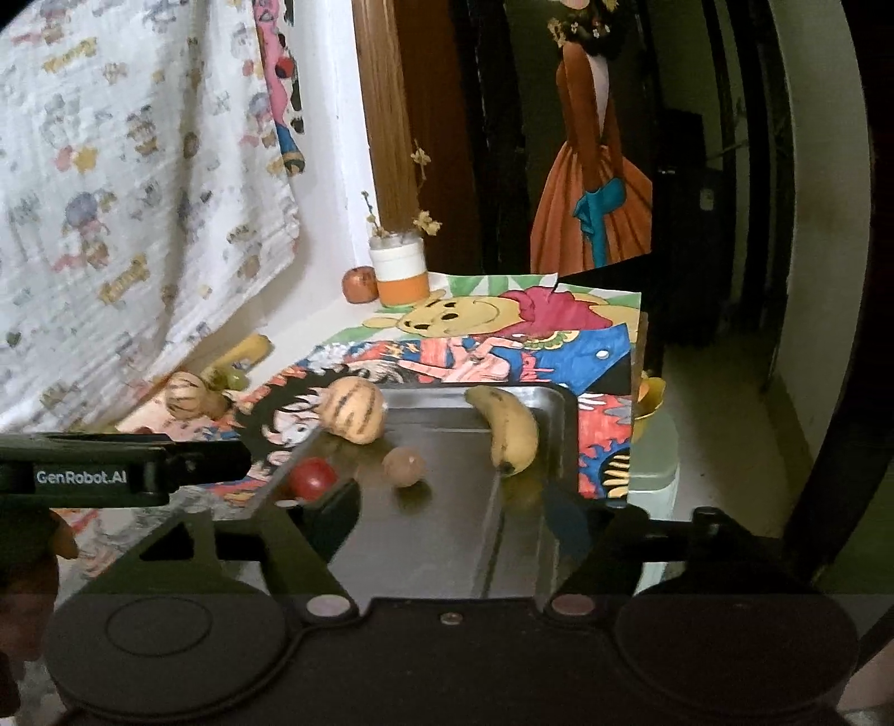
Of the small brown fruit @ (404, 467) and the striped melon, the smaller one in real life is the small brown fruit.
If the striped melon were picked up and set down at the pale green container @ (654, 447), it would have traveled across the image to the right.
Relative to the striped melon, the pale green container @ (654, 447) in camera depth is farther.
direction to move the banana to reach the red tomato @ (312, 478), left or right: left
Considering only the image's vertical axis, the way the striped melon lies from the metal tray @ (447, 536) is up.
